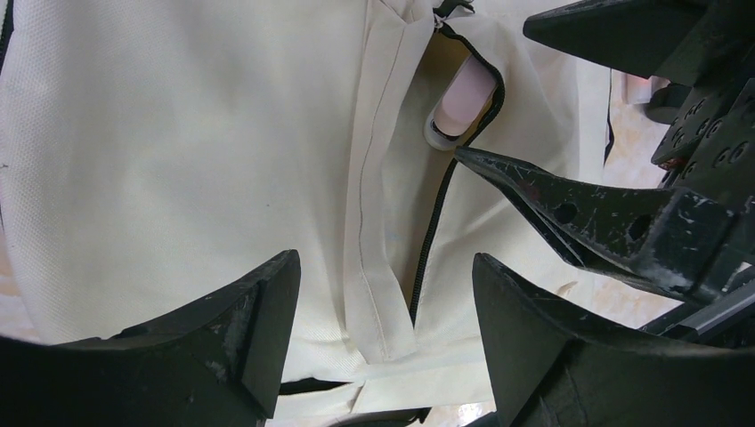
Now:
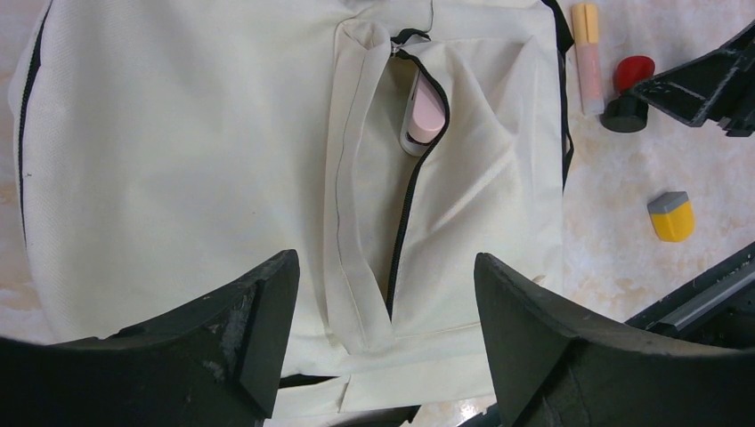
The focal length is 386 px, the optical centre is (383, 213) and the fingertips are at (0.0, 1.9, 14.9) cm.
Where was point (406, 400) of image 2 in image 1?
[419, 402]
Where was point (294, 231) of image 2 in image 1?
[311, 229]
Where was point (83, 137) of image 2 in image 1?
[70, 119]
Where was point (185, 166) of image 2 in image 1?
[192, 153]
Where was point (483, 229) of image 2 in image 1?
[524, 234]
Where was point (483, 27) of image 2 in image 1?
out of view
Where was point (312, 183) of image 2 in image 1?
[333, 175]
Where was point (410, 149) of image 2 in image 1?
[438, 144]
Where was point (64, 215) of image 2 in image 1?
[50, 211]
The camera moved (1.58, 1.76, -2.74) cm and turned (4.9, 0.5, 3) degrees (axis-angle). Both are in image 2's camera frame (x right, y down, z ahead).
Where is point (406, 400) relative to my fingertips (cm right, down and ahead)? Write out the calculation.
In image 1: (419, 402)
Lens distortion: small
Without the rotation = (419, 402) rotated by (-4.9, -0.5, -3) degrees = (428, 442)
Shift in y = 442 - 400 = 42 px
Pixels from centre = 442 - 213 = 229 px
Depth = (focal length × move down - pixels from centre × move ahead) / shift = (386 × 1.76 - 229 × (-2.74)) / 42 = (679.36 - (-627.46)) / 42 = 1306.82 / 42 = 31.1 cm
Right of the camera ≈ 1.8 cm
Down from the camera ≈ 15.3 cm
From the fingertips = (right, down, depth) - fingertips = (1.8, 15.3, 31.1) - (0.0, 1.9, 14.9) = (1.8, 13.4, 16.2) cm
Would closing now pinch that exact spot? no
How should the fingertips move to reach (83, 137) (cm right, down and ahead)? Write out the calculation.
In image 1: (70, 119)
Lens distortion: small
Without the rotation = (70, 119) rotated by (-4.9, -0.5, -3) degrees = (66, 169)
Shift in y = 169 - 137 = 32 px
Pixels from centre = 169 - 213 = -44 px
Depth = (focal length × move down - pixels from centre × move ahead) / shift = (386 × 1.76 - (-44) × (-2.74)) / 32 = (679.36 - 120.56) / 32 = 558.8 / 32 = 17.5 cm
Right of the camera ≈ -13.9 cm
Down from the camera ≈ -3.5 cm
From the fingertips = (right, down, depth) - fingertips = (-13.9, -3.5, 17.5) - (0.0, 1.9, 14.9) = (-13.9, -5.4, 2.6) cm
Would closing now pinch that exact spot? no
